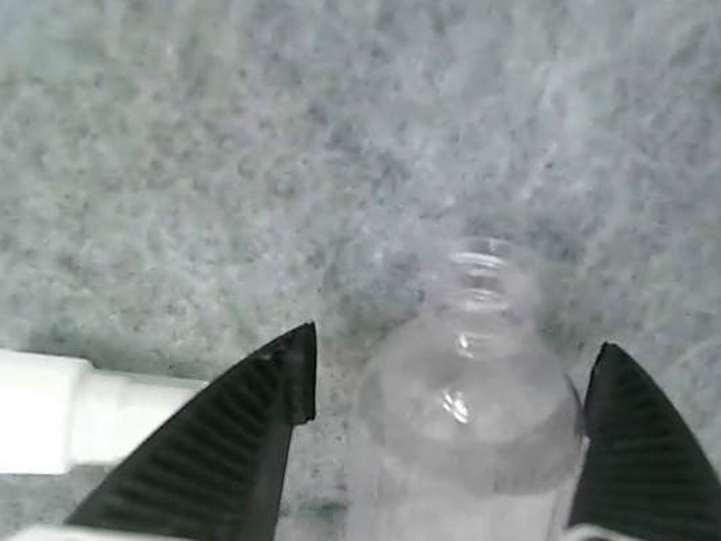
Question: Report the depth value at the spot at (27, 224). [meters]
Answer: 0.124 meters

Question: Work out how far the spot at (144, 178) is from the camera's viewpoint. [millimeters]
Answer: 122 millimeters

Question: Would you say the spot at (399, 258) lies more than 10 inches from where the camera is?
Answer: No

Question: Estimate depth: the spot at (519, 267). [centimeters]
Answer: 13.2 centimeters

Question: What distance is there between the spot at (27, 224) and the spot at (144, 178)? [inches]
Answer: 1.0 inches

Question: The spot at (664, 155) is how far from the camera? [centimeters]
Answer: 12.6 centimeters

